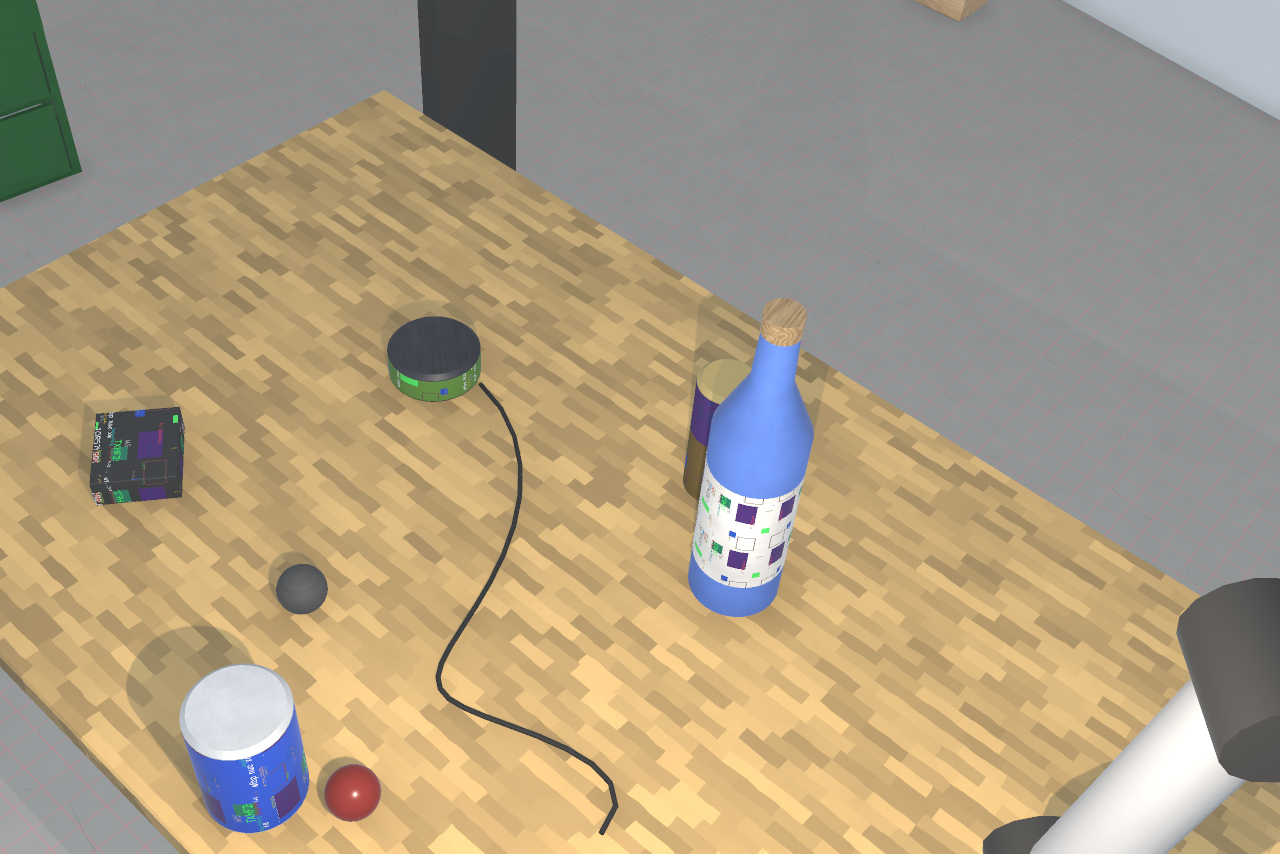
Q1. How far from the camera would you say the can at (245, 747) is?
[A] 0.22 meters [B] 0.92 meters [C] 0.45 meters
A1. [B]

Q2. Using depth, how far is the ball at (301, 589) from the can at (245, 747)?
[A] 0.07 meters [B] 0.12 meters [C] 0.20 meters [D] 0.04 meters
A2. [C]

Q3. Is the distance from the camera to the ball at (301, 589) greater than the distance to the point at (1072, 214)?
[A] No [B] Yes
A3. [A]

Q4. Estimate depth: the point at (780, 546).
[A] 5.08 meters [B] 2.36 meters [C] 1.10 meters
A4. [C]

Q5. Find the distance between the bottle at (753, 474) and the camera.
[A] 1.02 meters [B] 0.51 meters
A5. [A]

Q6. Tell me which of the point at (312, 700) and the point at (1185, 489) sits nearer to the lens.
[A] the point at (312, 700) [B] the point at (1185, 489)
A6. [A]

